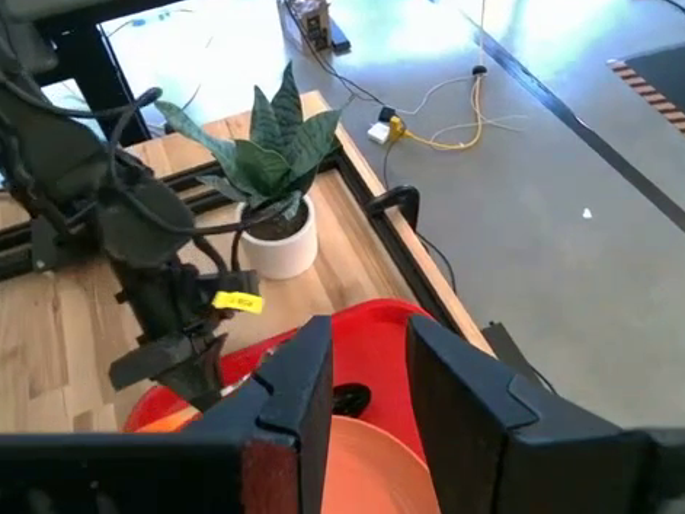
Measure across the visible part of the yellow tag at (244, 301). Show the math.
Physical size: about 4.5 cm
Endpoints: (213, 298), (264, 304)
Apparent size = sqrt((264 - 213)^2 + (304 - 298)^2) = 51 px
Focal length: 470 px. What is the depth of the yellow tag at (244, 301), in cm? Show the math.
Distance from the camera = focal length * physical size / apparent size = 470 * 4.5 / 51 = 41.5 cm
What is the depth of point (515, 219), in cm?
171.9
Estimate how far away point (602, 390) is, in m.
1.353
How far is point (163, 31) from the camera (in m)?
2.529
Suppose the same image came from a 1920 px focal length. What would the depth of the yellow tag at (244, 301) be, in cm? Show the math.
Distance from the camera = focal length * physical size / apparent size = 1920 * 4.5 / 51 = 169.4 cm
